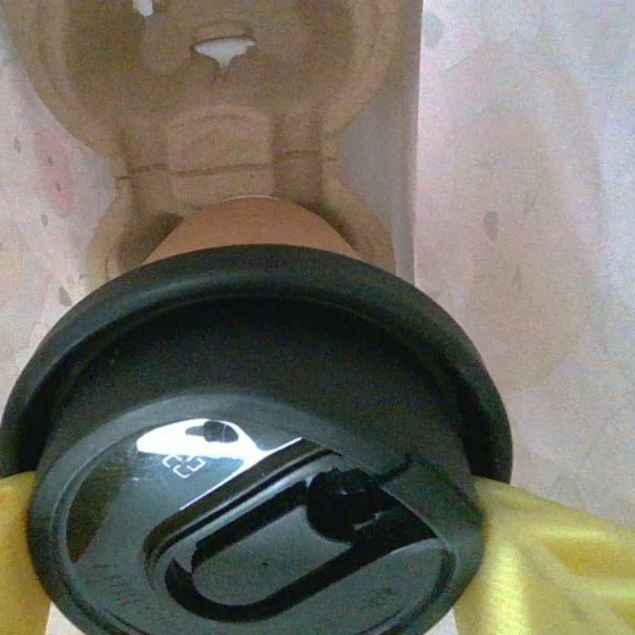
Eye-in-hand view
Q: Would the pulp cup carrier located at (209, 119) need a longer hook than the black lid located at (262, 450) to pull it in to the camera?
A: yes
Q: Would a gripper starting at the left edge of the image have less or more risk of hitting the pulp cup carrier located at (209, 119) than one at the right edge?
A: more
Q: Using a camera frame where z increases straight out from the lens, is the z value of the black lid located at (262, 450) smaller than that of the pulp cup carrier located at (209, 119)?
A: yes
